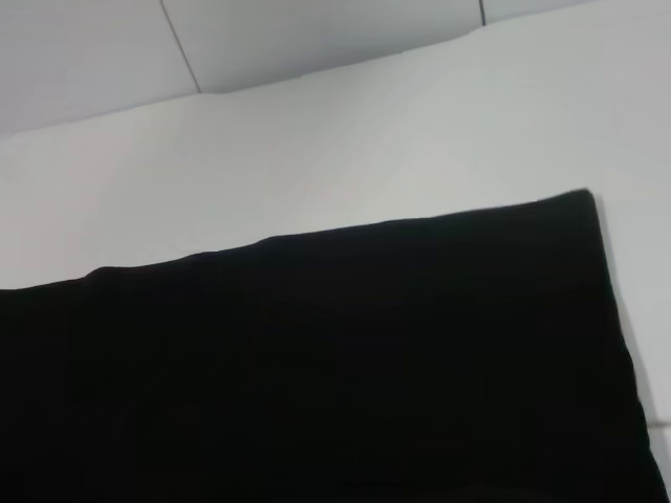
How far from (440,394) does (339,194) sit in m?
0.260

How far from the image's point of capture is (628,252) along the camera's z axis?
401mm

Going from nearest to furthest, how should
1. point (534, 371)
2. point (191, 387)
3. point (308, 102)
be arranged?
1. point (534, 371)
2. point (191, 387)
3. point (308, 102)

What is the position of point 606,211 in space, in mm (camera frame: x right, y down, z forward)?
(182, -29, 440)

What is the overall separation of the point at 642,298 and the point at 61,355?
0.408 metres

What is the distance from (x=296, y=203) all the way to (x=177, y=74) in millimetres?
414

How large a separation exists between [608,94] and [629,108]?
0.114ft

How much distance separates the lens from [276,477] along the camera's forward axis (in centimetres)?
33.9

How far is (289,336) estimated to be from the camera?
42.7 cm

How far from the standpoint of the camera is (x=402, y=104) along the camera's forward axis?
2.264 ft

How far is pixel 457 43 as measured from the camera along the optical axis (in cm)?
78.1

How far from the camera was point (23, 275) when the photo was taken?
2.043 feet

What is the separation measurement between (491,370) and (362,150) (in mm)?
327

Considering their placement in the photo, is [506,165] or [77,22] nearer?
[506,165]

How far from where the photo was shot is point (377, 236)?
495mm

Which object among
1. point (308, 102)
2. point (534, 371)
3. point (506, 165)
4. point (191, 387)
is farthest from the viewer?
point (308, 102)

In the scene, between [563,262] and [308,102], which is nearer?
[563,262]

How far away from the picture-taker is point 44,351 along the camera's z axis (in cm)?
50.0

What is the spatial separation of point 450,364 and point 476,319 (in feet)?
0.126

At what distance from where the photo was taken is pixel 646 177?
45.7cm

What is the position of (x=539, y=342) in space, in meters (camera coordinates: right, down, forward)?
(0.112, 0.050, 0.362)

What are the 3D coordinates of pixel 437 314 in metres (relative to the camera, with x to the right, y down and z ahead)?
(0.061, 0.039, 0.403)

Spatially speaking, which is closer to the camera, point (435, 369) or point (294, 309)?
point (435, 369)
